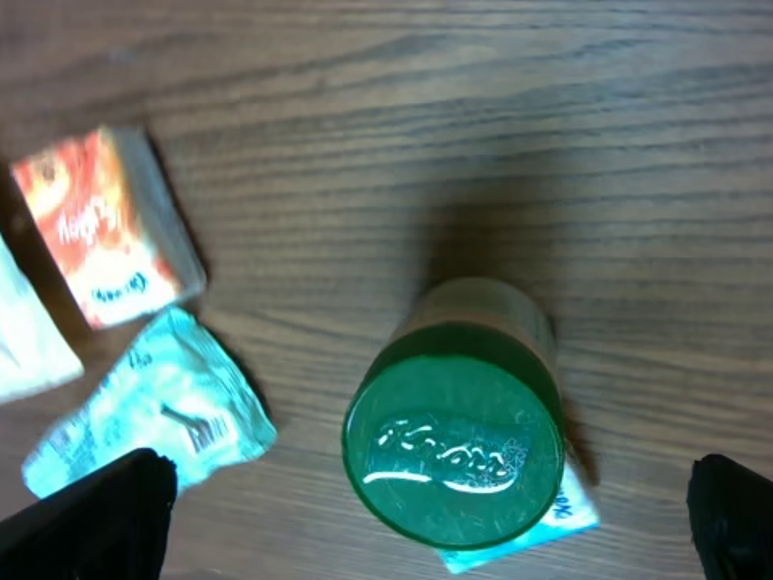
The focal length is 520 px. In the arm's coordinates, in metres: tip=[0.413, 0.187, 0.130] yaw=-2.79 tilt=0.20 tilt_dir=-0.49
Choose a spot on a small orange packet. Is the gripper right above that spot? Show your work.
Small orange packet: pixel (94, 187)
Going straight down, the gripper lands at: (464, 380)
Error right in the image ~ -0.155 m
Error up in the image ~ 0.041 m
Image right, in the arm's axes = (cos(yaw), sin(yaw)) = (cos(-2.79), sin(-2.79)) = (-0.939, -0.344)
Image up, in the arm's axes = (-sin(yaw), cos(yaw)) = (0.344, -0.939)
Move = error right * image right + error up * image up = -0.155 * (-0.939, -0.344) + 0.041 * (0.344, -0.939) = (0.160, 0.015) m
New position = tip + move = (0.413, 0.187) + (0.160, 0.015) = (0.573, 0.202) m
Length of the move = sqrt(0.160**2 + 0.015**2) = 0.161 m
Lined up (within 0.02 m)? 0.161 >= 0.02, so no
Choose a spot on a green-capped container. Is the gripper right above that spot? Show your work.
Green-capped container: pixel (454, 419)
Going straight down, the gripper lands at: (464, 380)
Error right in the image ~ -0.002 m
Error up in the image ~ -0.010 m
Image right, in the arm's axes = (cos(yaw), sin(yaw)) = (cos(-2.79), sin(-2.79)) = (-0.939, -0.344)
Image up, in the arm's axes = (-sin(yaw), cos(yaw)) = (0.344, -0.939)
Move = error right * image right + error up * image up = -0.002 * (-0.939, -0.344) + (-0.010) * (0.344, -0.939) = (-0.002, 0.010) m
New position = tip + move = (0.413, 0.187) + (-0.002, 0.010) = (0.411, 0.197) m
Length of the move = sqrt((-0.002)**2 + 0.010**2) = 0.010 m
Lined up (within 0.02 m)? 0.010 < 0.02, so yes
